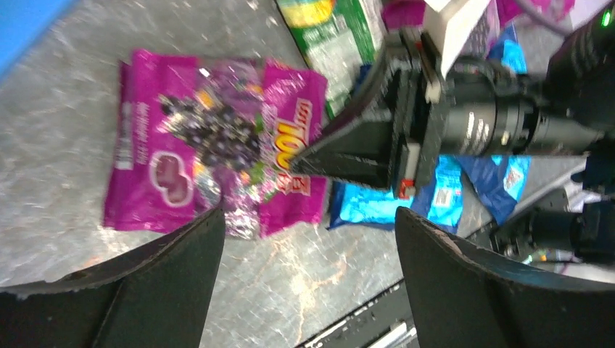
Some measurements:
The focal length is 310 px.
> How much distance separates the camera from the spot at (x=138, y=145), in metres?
~0.218 metres
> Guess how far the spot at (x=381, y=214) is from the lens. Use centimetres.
~33.3 centimetres
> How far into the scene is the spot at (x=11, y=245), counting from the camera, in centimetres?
~23.4 centimetres
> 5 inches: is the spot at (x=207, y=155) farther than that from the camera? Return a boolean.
true
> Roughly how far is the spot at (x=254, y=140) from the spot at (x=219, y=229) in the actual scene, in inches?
~4.5 inches
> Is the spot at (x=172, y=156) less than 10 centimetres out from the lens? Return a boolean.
false
